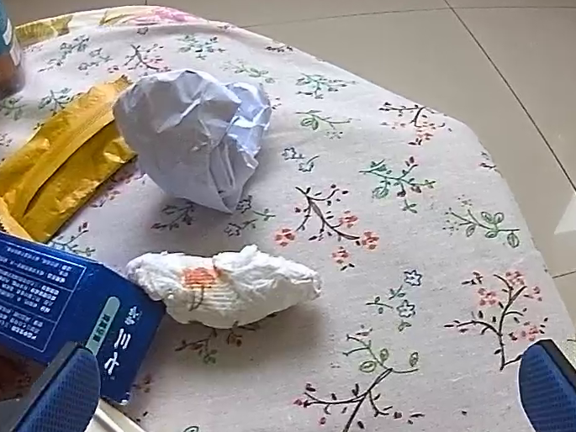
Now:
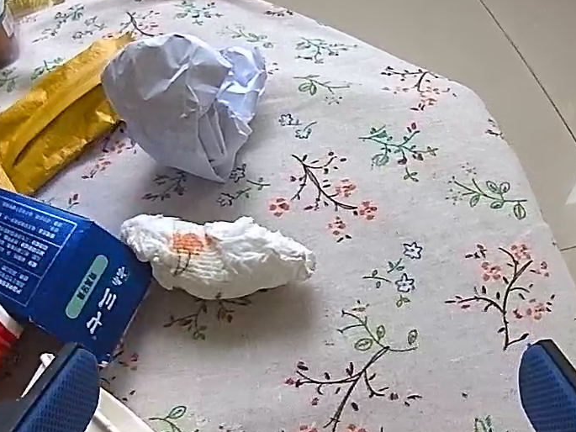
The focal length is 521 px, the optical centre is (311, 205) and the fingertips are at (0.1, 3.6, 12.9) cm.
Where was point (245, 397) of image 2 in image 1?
[256, 417]
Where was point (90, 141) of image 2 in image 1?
[102, 182]
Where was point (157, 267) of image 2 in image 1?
[172, 304]
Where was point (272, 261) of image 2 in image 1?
[282, 286]
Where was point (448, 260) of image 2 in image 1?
[446, 287]
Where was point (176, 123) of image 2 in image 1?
[188, 156]
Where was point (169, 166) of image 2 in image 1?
[178, 197]
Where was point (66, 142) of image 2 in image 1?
[78, 185]
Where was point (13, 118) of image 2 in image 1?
[17, 166]
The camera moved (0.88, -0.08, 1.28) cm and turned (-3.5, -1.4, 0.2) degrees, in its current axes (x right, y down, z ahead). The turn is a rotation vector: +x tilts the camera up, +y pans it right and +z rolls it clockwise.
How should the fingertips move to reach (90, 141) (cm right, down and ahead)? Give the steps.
In image 1: (102, 182)
Lens distortion: too large to triangulate
Estimated depth ≈ 29.6 cm
Right of the camera ≈ -13.5 cm
Down from the camera ≈ -3.9 cm
Offset = (right, down, depth) - fingertips = (-13.5, -3.9, 29.6) - (0.1, 3.6, 12.9) = (-13.6, -7.5, 16.7) cm
Between the fingers? no
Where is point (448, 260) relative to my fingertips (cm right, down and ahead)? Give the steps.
In image 1: (446, 287)
Lens distortion: small
Without the rotation = (446, 287) rotated by (3.5, 1.4, -0.2) degrees = (459, 255)
Parallax in x = 459 - 448 = 11 px
Pixels from centre = 459 - 311 = 148 px
Depth = (focal length × move right - pixels from centre × move ahead) / parallax = (521 × 0.88 - 148 × 1.28) / 11 = (458.48 - 189.44) / 11 = 269.04 / 11 = 24.5 cm
Right of the camera ≈ 6.6 cm
Down from the camera ≈ 2.7 cm
Offset = (right, down, depth) - fingertips = (6.6, 2.7, 24.5) - (0.1, 3.6, 12.9) = (6.5, -0.9, 11.6) cm
Between the fingers? no
